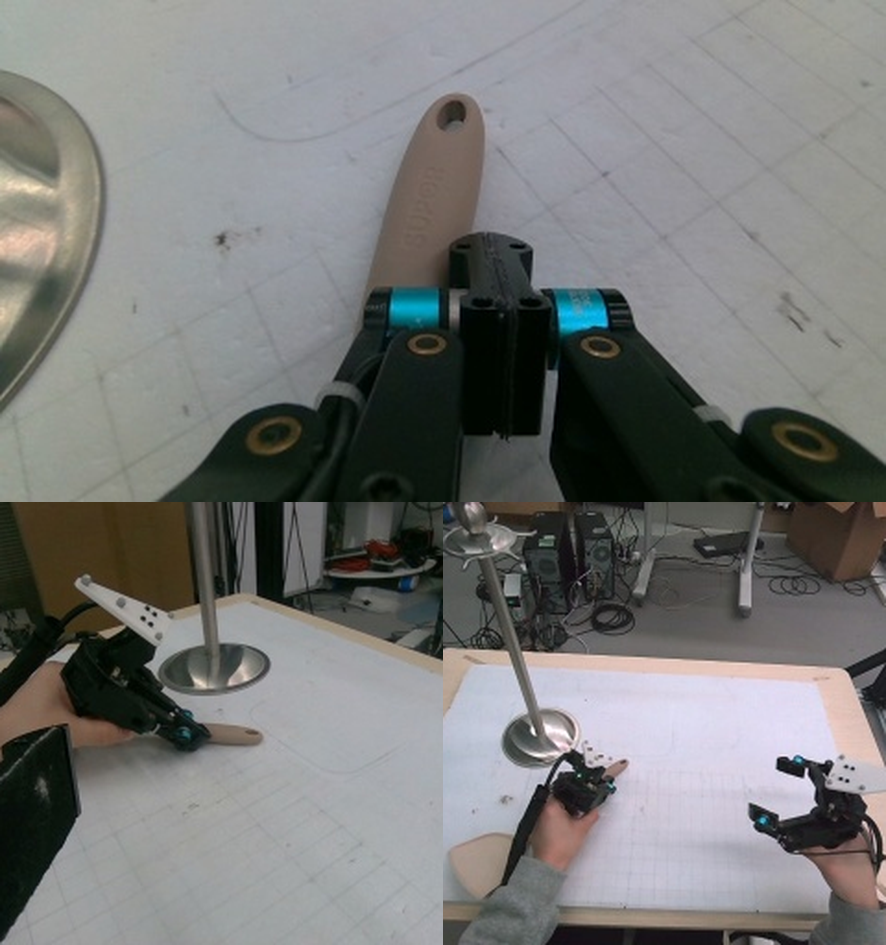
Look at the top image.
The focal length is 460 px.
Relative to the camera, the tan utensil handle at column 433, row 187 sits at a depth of 9.6 cm.
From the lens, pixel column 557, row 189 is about 12.5 cm away.
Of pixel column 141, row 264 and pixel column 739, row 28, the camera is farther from pixel column 739, row 28.
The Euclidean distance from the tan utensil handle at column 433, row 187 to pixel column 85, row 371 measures 9.5 cm.
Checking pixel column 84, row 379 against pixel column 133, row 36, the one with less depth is pixel column 84, row 379.
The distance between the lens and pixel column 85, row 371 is 10.9 cm.
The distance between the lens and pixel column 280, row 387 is 10.6 cm.
